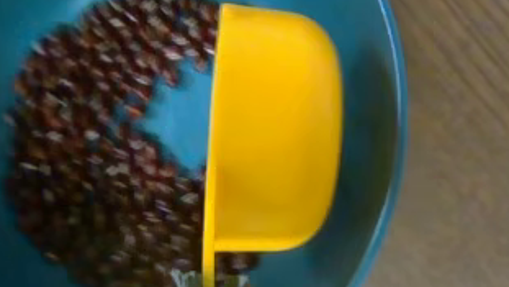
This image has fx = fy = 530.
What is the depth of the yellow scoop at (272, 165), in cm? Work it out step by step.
Real size ≈ 5.3 cm
Endpoints: (267, 250), (282, 12)
Size in the image = √((282 − 267)² + (250 − 12)²) = 238 px
Distance from the camera = focal length × real size ÷ size in the image = 530 × 5.3 ÷ 238 = 11.8 cm
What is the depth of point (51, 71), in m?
0.214
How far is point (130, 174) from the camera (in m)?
0.202
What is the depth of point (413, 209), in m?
0.219
